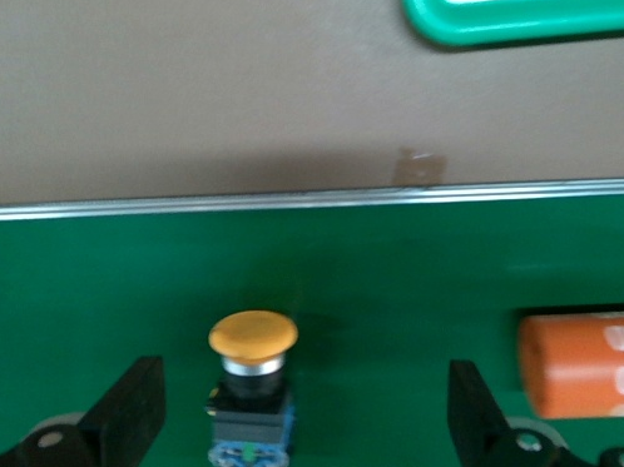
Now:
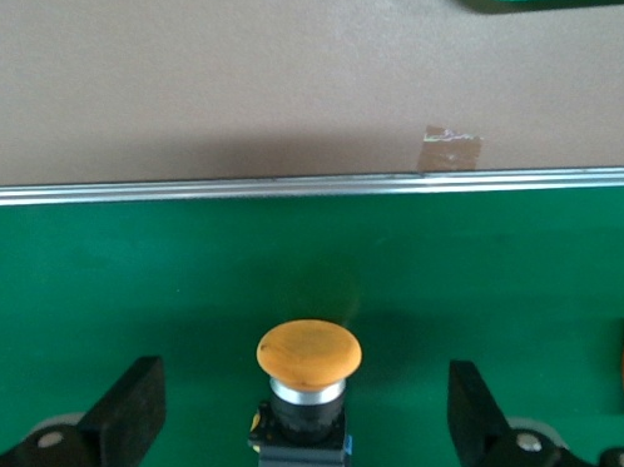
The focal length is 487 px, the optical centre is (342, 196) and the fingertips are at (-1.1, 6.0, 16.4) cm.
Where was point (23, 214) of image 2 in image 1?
[58, 226]
